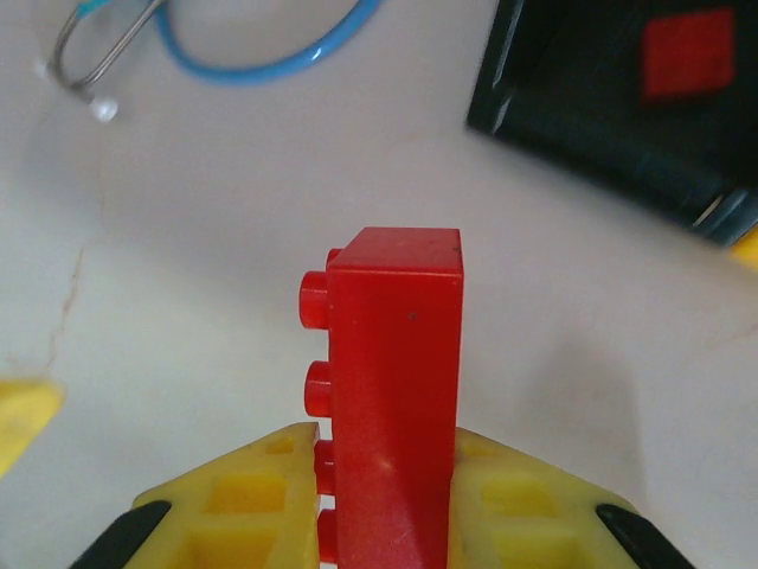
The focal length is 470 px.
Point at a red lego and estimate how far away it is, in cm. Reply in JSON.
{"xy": [387, 295], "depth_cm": 6.9}
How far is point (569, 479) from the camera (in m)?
0.070
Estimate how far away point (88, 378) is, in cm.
29.5
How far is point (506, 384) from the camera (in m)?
0.231
